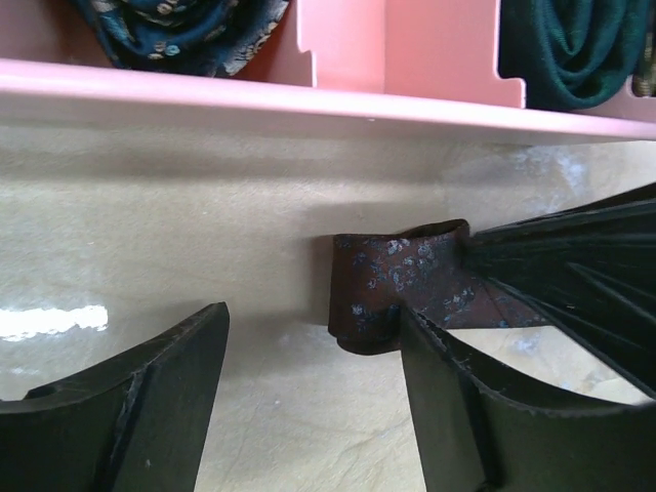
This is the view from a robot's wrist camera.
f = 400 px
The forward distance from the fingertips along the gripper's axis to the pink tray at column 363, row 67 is 8.9 centimetres.
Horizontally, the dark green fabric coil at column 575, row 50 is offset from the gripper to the right.
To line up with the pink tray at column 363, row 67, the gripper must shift right.
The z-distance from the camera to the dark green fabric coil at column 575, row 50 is 12.1 centimetres.
